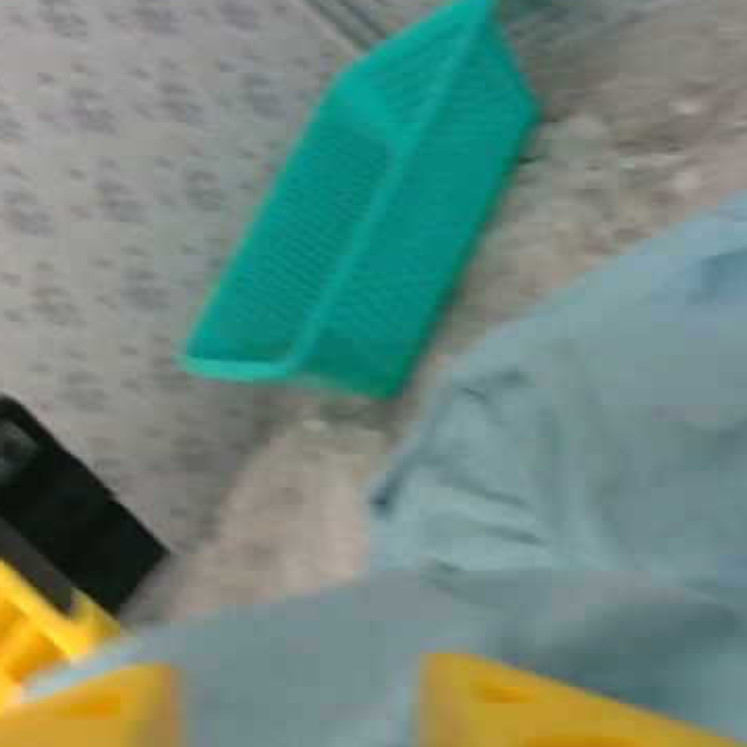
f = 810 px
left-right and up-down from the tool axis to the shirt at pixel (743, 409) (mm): right: 197 and down: 85
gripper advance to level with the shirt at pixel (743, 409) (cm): 24.2
